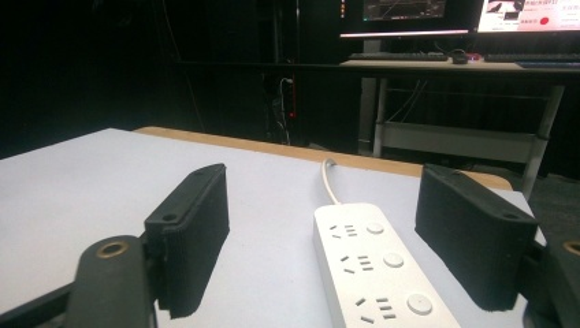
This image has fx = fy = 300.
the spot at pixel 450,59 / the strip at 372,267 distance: 1.4 metres
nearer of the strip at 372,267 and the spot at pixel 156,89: the strip at 372,267
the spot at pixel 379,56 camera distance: 1.4 metres
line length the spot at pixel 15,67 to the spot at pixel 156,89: 0.5 metres
